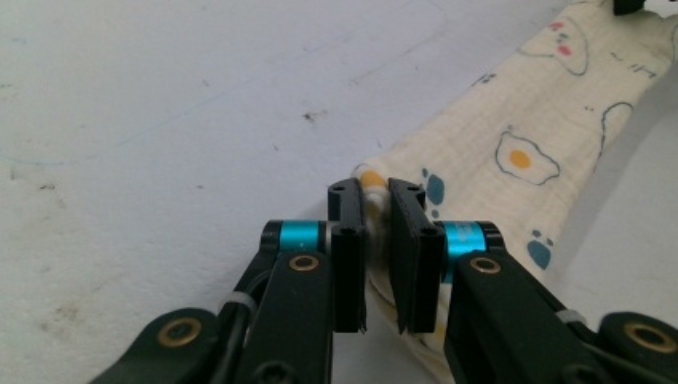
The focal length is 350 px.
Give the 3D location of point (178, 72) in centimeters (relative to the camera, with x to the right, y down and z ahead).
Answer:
(-8.6, -6.3, 18.4)

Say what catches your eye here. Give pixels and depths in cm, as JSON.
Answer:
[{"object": "cloth", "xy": [510, 136], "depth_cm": 17.7}]

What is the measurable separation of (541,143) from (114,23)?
0.25 metres

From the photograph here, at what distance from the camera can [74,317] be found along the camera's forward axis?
0.369ft

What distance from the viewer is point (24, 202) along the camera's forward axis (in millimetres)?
131

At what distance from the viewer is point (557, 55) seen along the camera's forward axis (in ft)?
0.71

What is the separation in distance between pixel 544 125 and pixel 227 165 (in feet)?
0.55

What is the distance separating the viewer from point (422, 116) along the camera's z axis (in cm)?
19.7

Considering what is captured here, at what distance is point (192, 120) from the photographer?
16.7 cm

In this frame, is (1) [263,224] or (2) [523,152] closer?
(1) [263,224]

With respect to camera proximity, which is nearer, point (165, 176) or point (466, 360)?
point (466, 360)

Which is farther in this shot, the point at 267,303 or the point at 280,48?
the point at 280,48

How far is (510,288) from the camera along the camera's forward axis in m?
0.06

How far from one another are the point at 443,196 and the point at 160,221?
11.5 cm

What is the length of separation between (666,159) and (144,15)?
33.0cm

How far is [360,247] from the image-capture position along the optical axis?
0.256 ft

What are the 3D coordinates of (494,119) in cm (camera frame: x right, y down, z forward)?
(8.1, -3.8, 17.9)

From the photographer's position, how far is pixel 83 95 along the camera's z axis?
0.541 ft
